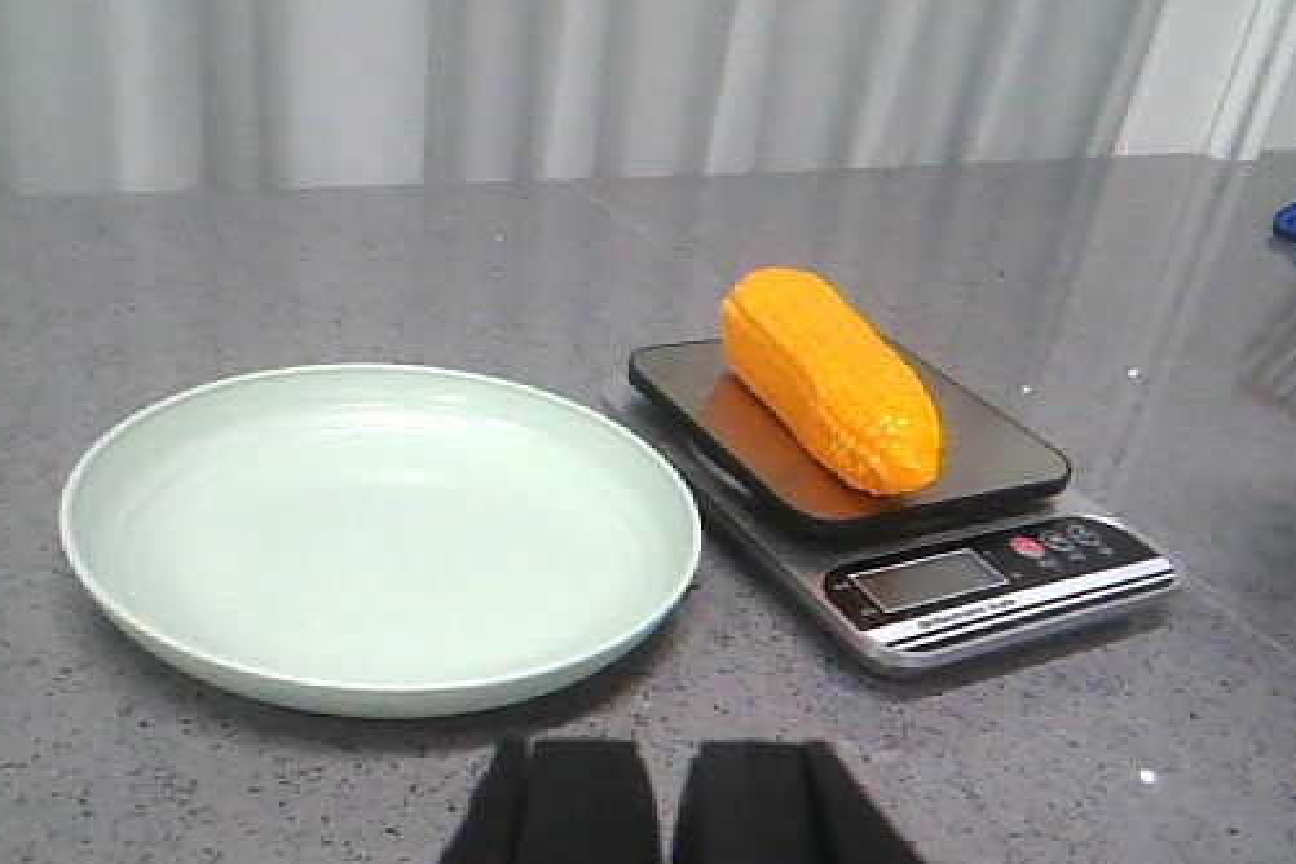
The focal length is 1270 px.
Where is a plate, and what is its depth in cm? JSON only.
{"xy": [324, 539], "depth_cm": 42.1}
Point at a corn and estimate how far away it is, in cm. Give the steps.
Position in the image: (803, 347)
Opposite edges: (786, 428), (881, 340)
Size in pixels = √((881 − 786)² + (428 − 340)²) = 129 px
Actual size ≈ 4.6 cm
Distance = focal length × actual size ÷ size in pixels = 1270 × 4.6 ÷ 129 = 45.3 cm
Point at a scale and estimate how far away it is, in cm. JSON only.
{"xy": [992, 560], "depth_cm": 44.1}
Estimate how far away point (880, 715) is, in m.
0.391
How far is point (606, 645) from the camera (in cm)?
35.6
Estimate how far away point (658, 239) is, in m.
0.760
